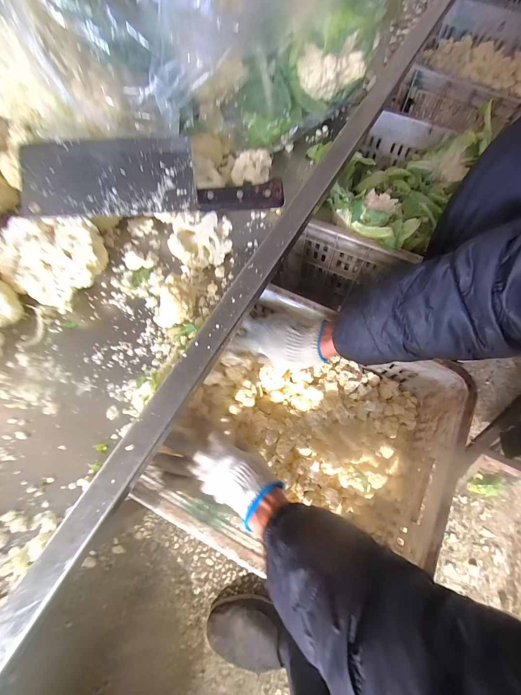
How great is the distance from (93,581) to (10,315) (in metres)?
0.571

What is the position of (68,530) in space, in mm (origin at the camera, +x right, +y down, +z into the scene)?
(-143, 136, 227)

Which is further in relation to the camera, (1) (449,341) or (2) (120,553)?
(2) (120,553)

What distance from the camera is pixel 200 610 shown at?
0.587 m

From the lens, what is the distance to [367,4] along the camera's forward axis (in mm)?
344

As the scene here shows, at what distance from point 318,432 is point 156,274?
0.367 meters

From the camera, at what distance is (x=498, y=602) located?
0.577m

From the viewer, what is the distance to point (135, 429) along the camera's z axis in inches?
9.87

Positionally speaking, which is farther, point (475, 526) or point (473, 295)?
point (475, 526)

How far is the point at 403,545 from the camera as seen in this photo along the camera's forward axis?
411 millimetres

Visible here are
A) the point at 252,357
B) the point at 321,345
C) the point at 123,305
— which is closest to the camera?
the point at 123,305

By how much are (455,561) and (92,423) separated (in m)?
0.718

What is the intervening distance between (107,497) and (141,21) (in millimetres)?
470

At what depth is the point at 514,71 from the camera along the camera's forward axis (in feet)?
2.633

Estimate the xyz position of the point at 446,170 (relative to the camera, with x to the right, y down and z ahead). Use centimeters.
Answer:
(39.4, -37.6, 61.5)

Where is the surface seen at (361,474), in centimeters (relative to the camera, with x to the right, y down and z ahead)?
(16.7, 20.8, 49.2)

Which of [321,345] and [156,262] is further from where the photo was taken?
[321,345]

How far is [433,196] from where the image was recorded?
23.67 inches

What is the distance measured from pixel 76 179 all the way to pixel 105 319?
15.7 centimetres

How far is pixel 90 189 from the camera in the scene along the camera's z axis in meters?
0.328

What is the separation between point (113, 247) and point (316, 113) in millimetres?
345

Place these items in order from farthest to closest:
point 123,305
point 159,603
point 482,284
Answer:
point 159,603 > point 123,305 > point 482,284

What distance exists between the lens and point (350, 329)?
0.393 m
